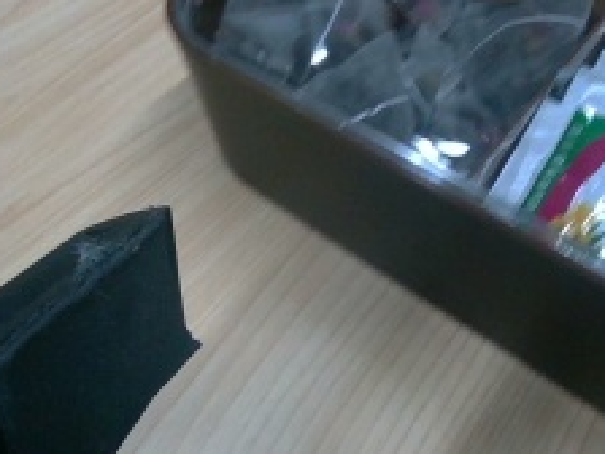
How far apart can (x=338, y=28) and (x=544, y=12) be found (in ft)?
0.228

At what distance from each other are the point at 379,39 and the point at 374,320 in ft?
0.306

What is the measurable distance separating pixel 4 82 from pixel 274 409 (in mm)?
204

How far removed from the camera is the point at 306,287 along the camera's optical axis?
0.203 meters

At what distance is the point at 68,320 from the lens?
0.229ft

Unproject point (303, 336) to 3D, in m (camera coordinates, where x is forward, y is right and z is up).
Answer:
(0.193, 0.001, -0.035)

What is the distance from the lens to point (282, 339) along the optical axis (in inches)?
7.64

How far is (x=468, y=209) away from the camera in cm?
13.8

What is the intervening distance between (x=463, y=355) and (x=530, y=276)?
51 mm

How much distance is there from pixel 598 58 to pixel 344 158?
0.339 ft

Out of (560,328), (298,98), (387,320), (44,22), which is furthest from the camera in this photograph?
(44,22)

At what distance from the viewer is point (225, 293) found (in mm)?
208

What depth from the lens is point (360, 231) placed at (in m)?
0.190

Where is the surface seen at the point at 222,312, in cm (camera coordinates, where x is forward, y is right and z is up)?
(20.4, -2.5, -2.8)

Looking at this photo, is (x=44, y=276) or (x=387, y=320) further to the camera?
(x=387, y=320)

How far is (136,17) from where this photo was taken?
306 mm

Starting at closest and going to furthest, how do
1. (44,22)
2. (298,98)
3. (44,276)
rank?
(44,276) → (298,98) → (44,22)

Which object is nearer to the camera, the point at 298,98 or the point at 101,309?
the point at 101,309

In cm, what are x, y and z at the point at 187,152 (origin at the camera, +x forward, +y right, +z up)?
(24.8, -4.5, 3.0)

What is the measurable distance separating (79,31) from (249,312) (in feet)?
0.606

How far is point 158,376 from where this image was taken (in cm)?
8.6

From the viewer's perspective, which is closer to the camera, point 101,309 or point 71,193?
point 101,309

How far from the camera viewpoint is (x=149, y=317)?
84 mm
